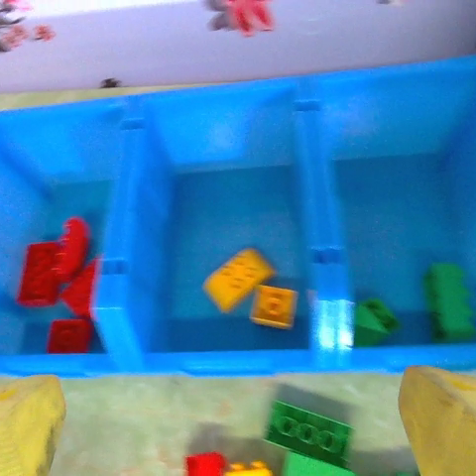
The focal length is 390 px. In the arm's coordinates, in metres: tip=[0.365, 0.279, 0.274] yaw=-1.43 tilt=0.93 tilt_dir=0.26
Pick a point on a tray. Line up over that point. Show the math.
Tray: pixel (221, 358)
Spot straight below the gripper: (282, 424)
Offset right in the picture ≈ -0.040 m
Offset up in the picture ≈ 0.046 m
Picture right, in the arm's axes = (cos(yaw), sin(yaw)) = (cos(-1.43), sin(-1.43)) = (0.140, -0.990)
Picture up, in the arm's axes = (-sin(yaw), cos(yaw)) = (0.990, 0.140)
Move = offset right × picture right + offset up × picture up = -0.040 × (0.140, -0.990) + 0.046 × (0.990, 0.140) = (0.040, 0.046) m
Target = tip + move = (0.365, 0.279) + (0.040, 0.046) = (0.405, 0.325) m
Distance to move = √(0.040² + 0.046²) = 0.061 m
Lined up before moving (within 0.02 m)? 0.061 ≥ 0.02, so no
